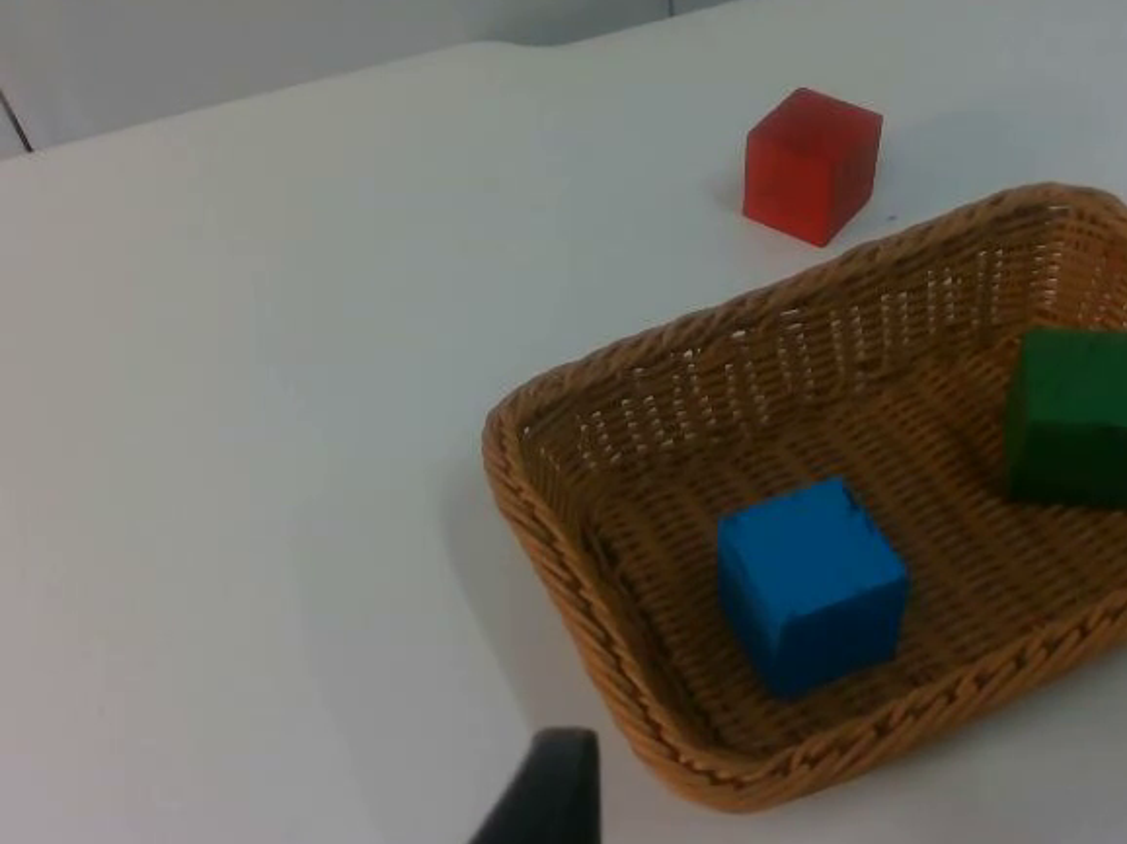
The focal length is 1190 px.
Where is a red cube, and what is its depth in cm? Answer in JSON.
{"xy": [812, 151], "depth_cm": 56.9}
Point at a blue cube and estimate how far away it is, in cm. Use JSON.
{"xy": [812, 579], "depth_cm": 39.8}
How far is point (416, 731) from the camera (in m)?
0.438
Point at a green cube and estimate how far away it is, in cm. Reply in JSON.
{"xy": [1085, 410], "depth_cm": 43.9}
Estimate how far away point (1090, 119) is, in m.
0.657
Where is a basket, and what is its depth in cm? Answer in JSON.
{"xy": [860, 369], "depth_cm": 51.4}
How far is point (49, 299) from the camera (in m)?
0.605
